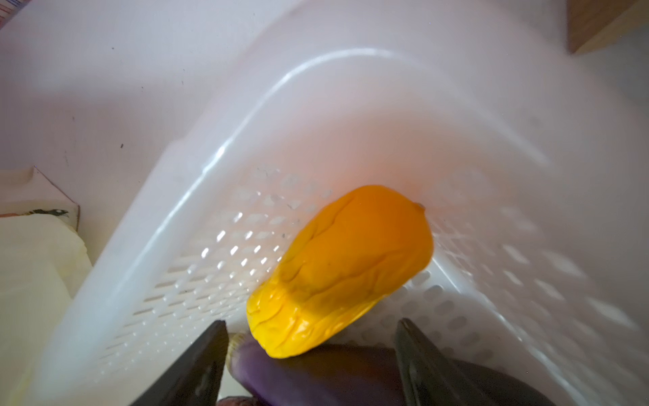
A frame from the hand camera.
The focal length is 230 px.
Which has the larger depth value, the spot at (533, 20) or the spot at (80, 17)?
the spot at (80, 17)

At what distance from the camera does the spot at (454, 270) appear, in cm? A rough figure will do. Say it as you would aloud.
thirteen centimetres

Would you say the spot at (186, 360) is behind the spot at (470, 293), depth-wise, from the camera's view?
no

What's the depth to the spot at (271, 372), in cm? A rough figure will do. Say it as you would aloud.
twelve centimetres

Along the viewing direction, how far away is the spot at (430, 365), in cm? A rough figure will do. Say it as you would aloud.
seven centimetres

